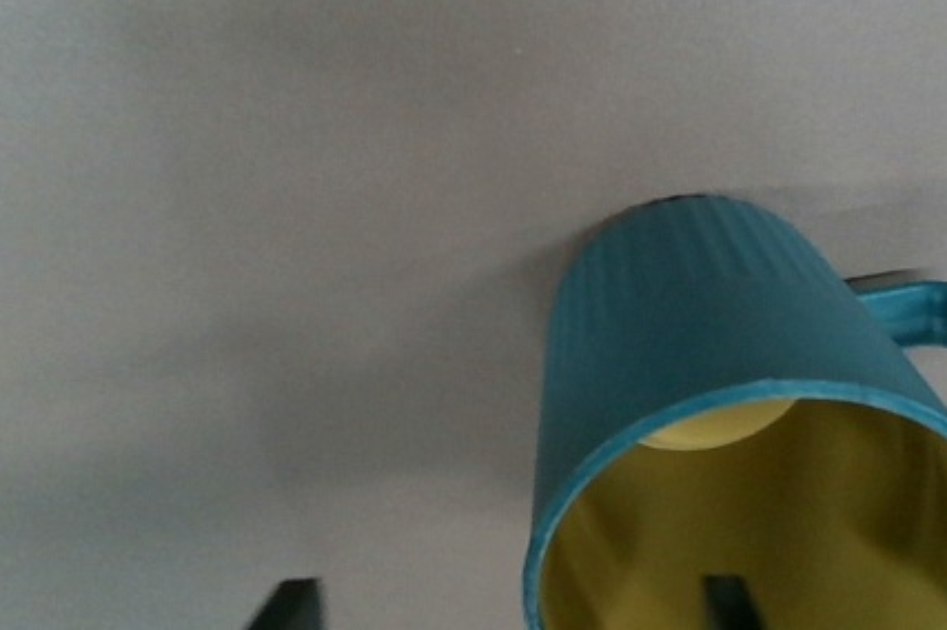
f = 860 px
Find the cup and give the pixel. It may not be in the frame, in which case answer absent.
741,362
